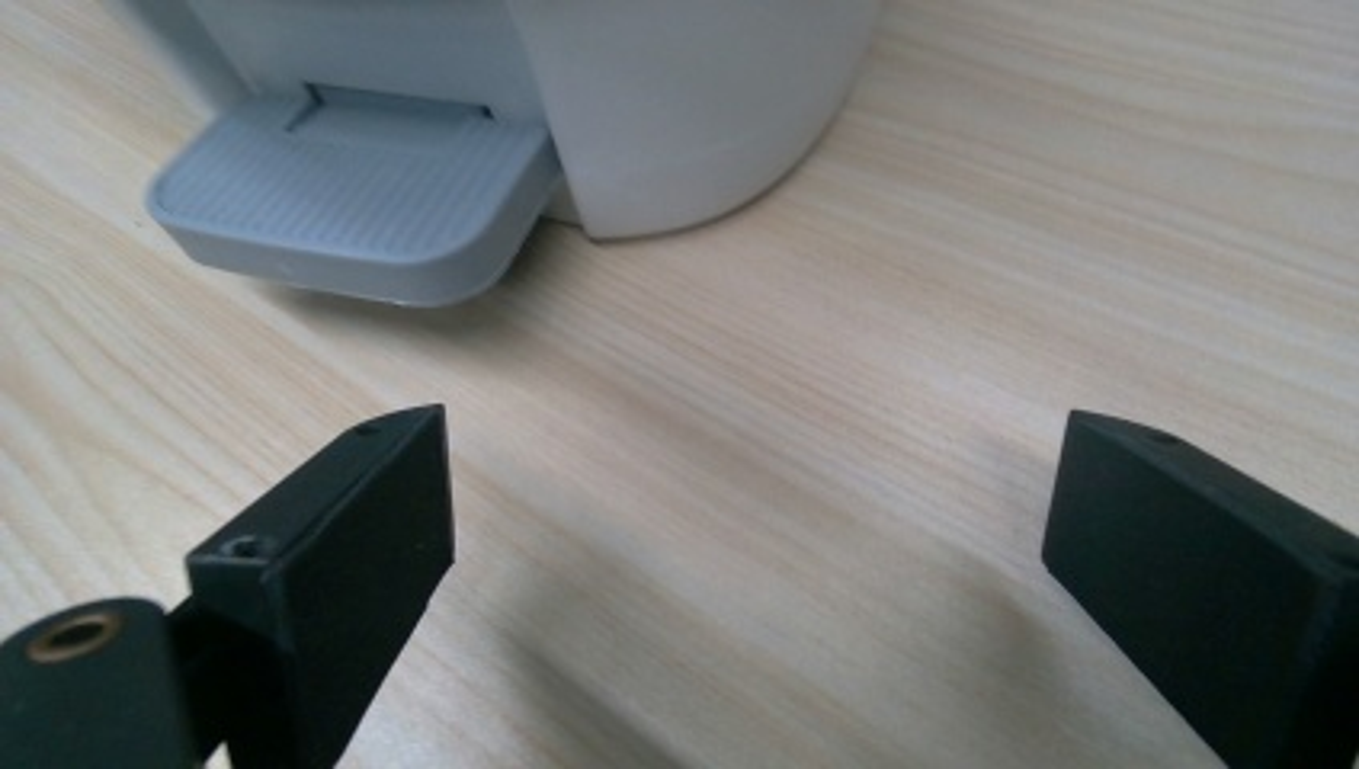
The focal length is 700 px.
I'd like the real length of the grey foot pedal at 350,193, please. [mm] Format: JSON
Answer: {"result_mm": 68}
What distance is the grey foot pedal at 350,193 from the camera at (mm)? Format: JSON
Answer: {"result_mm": 117}
